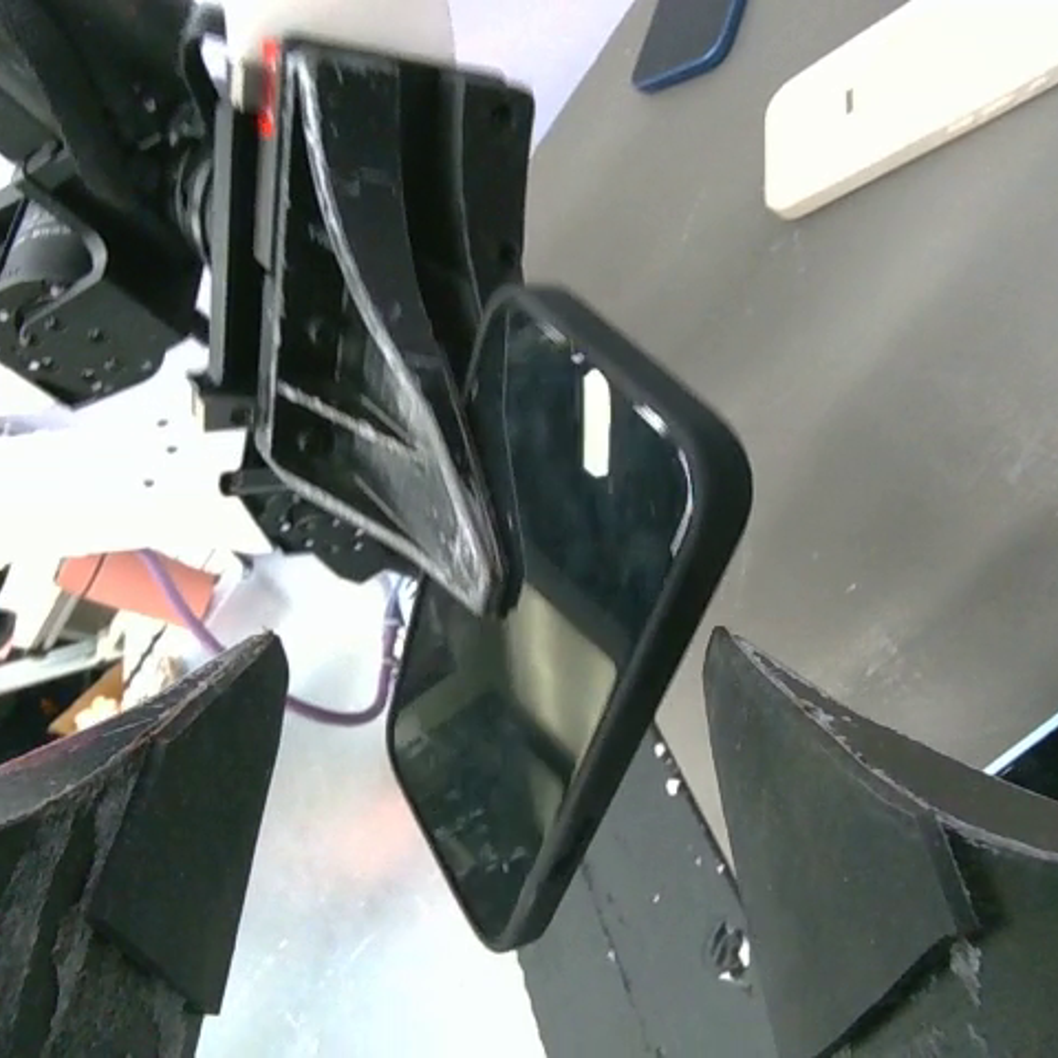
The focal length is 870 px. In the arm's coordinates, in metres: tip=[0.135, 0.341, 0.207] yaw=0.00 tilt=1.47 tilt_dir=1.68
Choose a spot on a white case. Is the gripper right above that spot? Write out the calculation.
White case: pixel (937, 67)
Going straight down, the gripper lands at: (581, 684)
Gap right in the image: about 0.074 m
Gap up in the image: about 0.283 m
Image right, in the arm's axes = (cos(yaw), sin(yaw)) = (cos(0.00), sin(0.00)) = (1.000, 0.000)
Image up, in the arm's axes = (-sin(yaw), cos(yaw)) = (0.000, 1.000)
Move = gap right * image right + gap up * image up = 0.074 * (1.000, 0.000) + 0.283 * (0.000, 1.000) = (0.074, 0.283) m
Goal = tip + move = (0.135, 0.341) + (0.074, 0.283) = (0.209, 0.624) m
Distance to move = sqrt(0.074^2 + 0.283^2) = 0.293 m
Lined up (within 0.02 m)? 0.293 >= 0.02, so no
